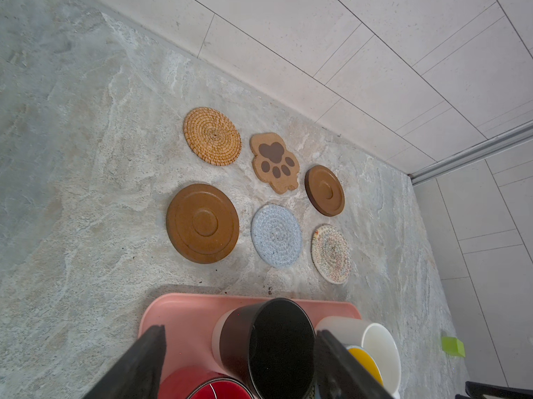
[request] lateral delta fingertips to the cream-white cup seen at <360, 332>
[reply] Right 16.4 centimeters
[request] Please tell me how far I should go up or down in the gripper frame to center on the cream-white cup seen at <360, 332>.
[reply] Down 19.9 centimeters
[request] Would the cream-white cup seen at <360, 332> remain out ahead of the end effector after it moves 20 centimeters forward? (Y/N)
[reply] N
